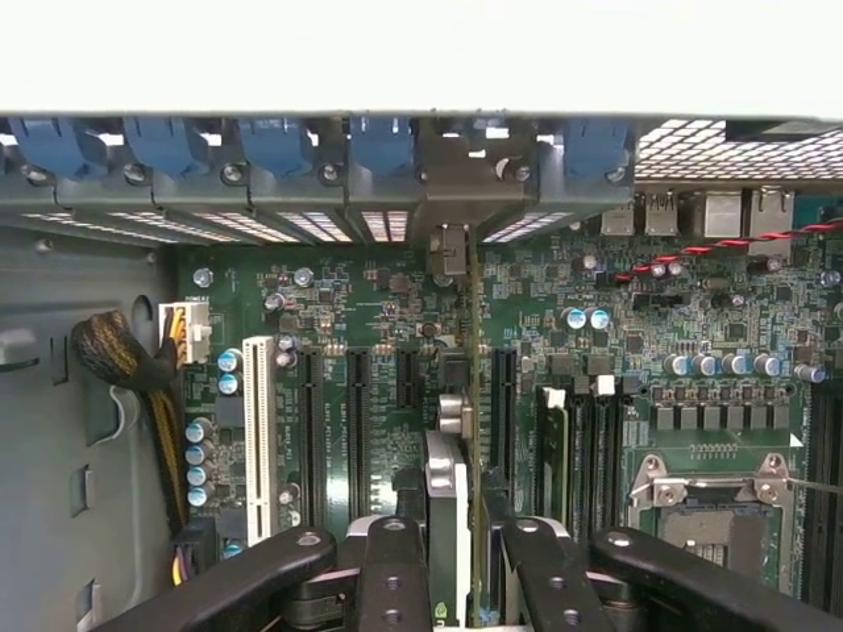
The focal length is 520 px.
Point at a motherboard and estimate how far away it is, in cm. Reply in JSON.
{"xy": [646, 400], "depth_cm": 22.5}
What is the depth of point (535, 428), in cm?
22.4
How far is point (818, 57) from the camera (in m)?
0.07
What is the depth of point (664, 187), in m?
0.19
